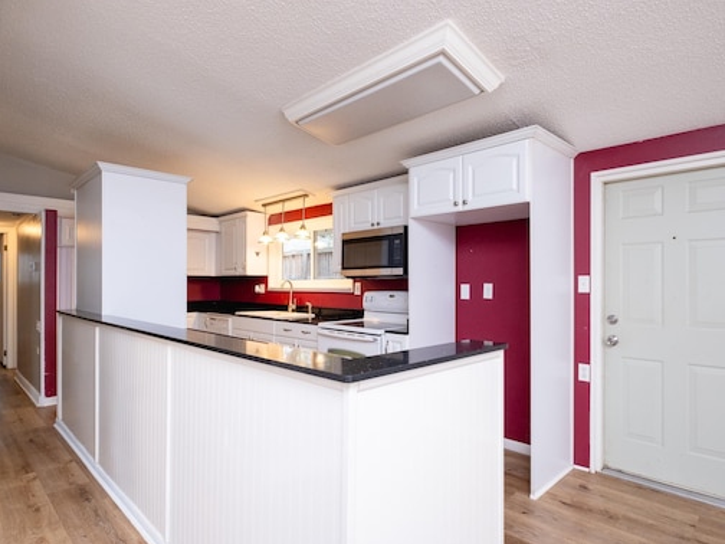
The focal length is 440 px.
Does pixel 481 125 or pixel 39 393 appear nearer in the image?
pixel 481 125

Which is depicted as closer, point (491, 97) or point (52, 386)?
point (491, 97)

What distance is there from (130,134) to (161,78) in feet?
3.96

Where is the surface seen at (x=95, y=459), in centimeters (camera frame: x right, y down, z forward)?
(-171, 121, 275)

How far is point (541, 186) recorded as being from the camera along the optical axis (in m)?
2.59

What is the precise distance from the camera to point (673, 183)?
2633mm

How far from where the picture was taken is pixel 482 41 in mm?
1984

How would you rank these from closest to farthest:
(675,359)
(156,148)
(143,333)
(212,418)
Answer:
(212,418) < (143,333) < (675,359) < (156,148)

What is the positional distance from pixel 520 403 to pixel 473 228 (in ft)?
4.51

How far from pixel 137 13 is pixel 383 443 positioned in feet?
7.78

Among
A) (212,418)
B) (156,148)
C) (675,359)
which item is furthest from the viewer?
(156,148)

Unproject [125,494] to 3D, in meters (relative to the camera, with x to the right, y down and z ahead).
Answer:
(-1.28, 1.20, 2.31)

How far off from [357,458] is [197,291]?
555 centimetres

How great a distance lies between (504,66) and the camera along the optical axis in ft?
7.05

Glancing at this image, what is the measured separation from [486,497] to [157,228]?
299 cm

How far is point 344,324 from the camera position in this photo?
371cm

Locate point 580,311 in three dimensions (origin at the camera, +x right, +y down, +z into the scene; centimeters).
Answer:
(144, 26, 291)

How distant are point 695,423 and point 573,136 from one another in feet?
6.06

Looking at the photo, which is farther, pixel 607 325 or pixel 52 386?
pixel 52 386

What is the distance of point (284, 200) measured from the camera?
4933mm

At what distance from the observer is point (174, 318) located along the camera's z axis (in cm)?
353

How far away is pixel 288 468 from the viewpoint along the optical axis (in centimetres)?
129

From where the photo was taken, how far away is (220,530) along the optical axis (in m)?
1.56
